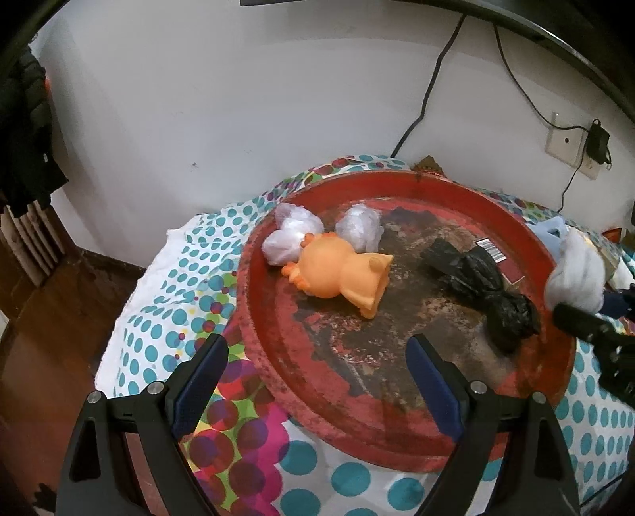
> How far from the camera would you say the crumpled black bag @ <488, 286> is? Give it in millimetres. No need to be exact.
~176 mm
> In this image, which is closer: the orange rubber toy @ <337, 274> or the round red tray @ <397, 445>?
the round red tray
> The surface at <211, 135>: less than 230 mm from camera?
no
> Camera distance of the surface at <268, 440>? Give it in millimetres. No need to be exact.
~128 mm
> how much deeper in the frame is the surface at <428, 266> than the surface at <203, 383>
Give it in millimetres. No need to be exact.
~147 mm
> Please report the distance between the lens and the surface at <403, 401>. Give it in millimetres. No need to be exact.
~143 mm
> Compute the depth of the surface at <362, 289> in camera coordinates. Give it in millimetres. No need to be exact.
~166 mm
